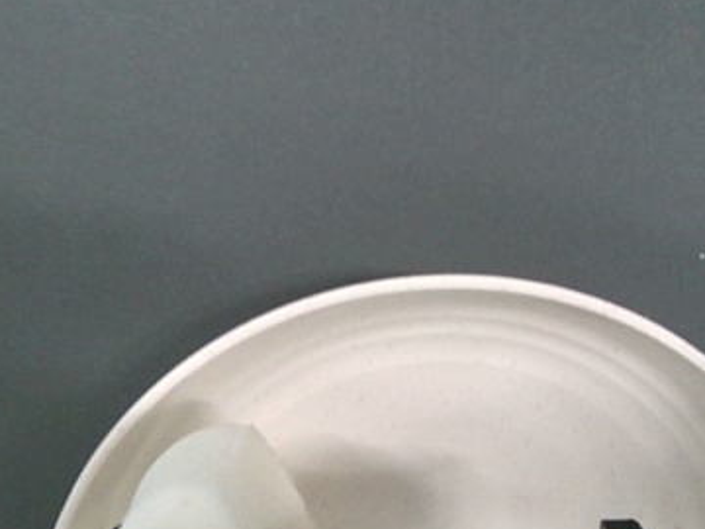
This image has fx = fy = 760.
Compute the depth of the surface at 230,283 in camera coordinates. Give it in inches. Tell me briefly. Roughly 7.7 inches from the viewpoint.
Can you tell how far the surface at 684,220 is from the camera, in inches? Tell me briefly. Around 7.3 inches.
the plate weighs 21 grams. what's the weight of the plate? the plate weighs 21 grams.
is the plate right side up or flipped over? the plate is right side up.
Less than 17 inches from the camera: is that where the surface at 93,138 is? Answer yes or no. Yes.
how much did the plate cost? can't tell from the photo
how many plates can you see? just one
